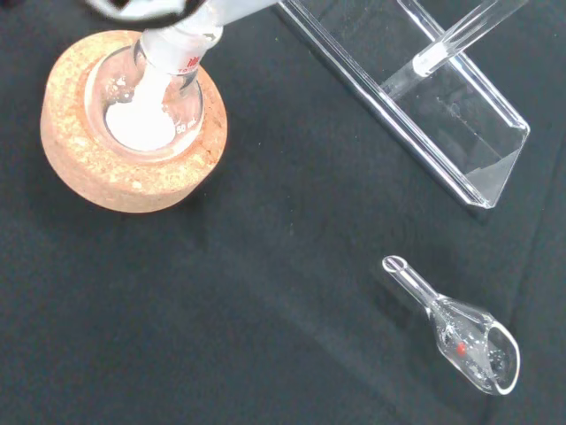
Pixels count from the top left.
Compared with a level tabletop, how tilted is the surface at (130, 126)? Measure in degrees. 44
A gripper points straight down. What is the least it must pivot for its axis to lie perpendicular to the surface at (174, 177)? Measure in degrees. 4
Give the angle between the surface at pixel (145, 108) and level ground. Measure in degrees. 71
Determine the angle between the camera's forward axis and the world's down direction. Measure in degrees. 34
